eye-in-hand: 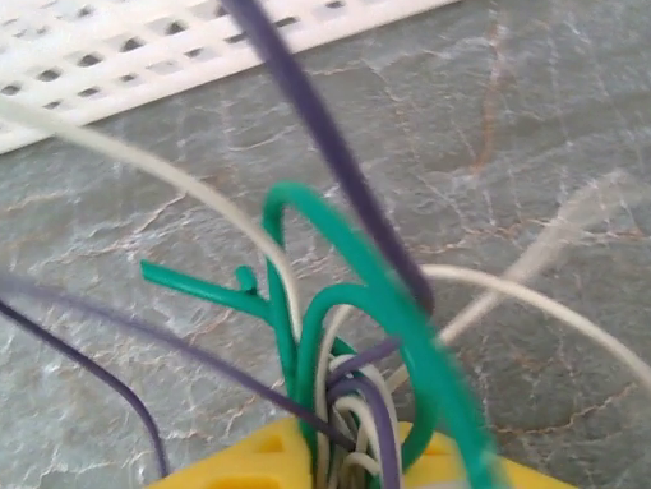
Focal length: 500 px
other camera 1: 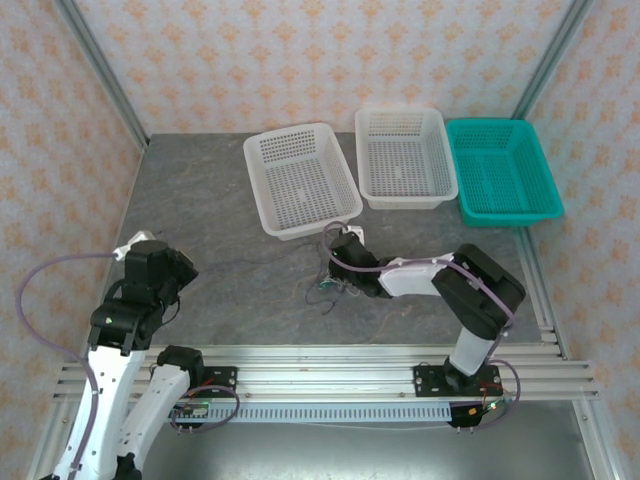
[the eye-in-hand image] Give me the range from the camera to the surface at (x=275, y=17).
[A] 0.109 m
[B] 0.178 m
[A] 0.109 m
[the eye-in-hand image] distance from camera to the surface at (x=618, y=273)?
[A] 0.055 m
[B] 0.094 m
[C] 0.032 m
[B] 0.094 m
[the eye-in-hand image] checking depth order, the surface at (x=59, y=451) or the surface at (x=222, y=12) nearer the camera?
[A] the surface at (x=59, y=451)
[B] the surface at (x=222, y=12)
[B] the surface at (x=222, y=12)
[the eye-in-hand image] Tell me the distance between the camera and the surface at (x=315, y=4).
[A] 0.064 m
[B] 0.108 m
[B] 0.108 m
